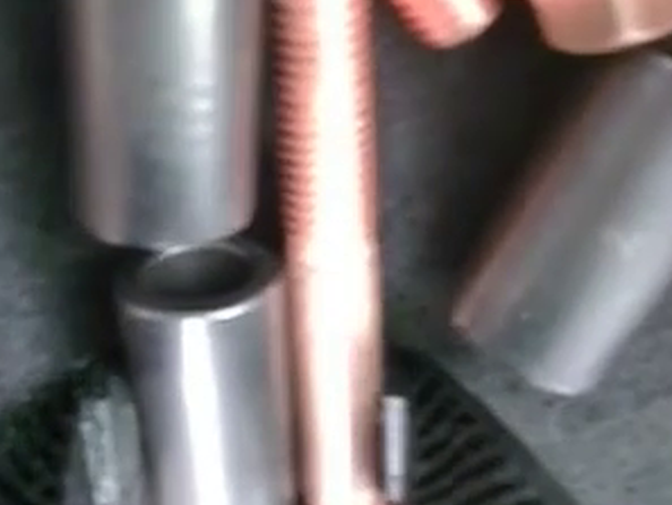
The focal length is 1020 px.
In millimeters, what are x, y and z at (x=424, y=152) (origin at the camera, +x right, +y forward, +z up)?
(10, 114, 11)

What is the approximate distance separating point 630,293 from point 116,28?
59 mm

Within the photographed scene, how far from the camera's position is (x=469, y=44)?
4.29 inches

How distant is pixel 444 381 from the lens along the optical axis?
0.386 ft

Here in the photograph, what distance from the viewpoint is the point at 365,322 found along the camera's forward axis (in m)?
0.111

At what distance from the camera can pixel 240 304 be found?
10.1cm

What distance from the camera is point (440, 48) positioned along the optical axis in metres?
0.109

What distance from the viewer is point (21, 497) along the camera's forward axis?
0.098 metres

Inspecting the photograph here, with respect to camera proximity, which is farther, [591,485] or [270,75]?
[591,485]

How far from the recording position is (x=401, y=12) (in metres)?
0.104

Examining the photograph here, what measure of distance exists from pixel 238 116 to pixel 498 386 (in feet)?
0.177

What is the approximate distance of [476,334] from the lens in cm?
11.6

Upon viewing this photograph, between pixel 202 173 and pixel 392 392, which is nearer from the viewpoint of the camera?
pixel 202 173

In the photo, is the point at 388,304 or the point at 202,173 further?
the point at 388,304

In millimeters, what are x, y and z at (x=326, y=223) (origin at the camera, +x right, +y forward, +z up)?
(-1, 106, 3)

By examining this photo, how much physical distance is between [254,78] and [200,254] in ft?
0.065

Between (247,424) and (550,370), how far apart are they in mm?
33
